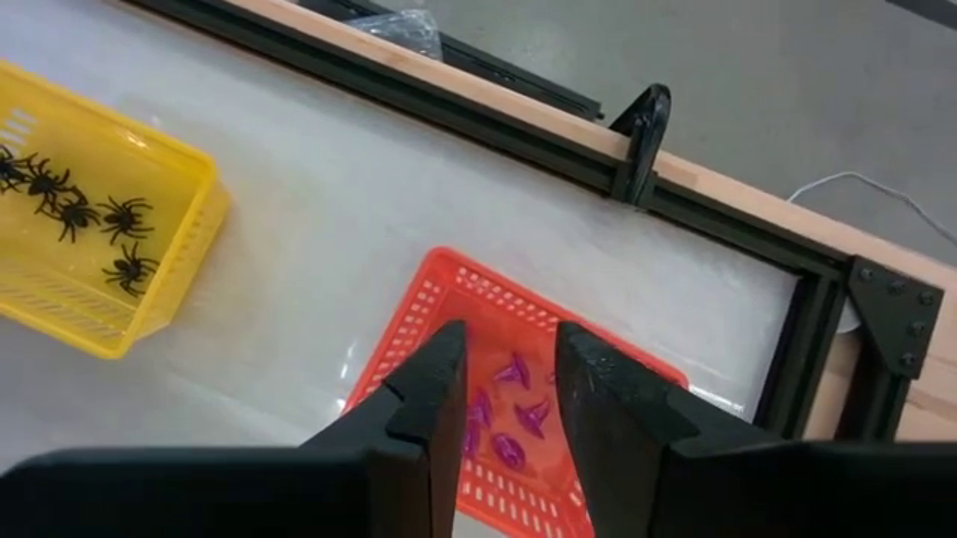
### Give me the in-plane correction for aiming the gripper at the yellow basket at column 127, row 163. A rough figure will do.
Left: 9in, up: 0in.

### Find the distance between the yellow basket at column 127, row 163 and the camera. A rough figure will do.
About 12in.

### how far is the orange basket at column 519, row 492 in front of gripper along the direction its pointing
A rough figure will do.
About 5in.

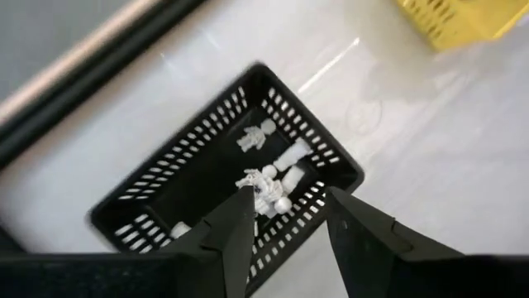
### Give me the in-plane correction for aiming the gripper at the yellow basket at column 456, row 23. A rough figure will do.
Right: 6in, up: 3in.

### Find the distance between the black basket at column 180, row 185 and the camera. A rough figure will do.
About 9in.

### how far is the yellow basket at column 456, row 23 in front of gripper along the direction its pointing
A rough figure will do.
About 6in.

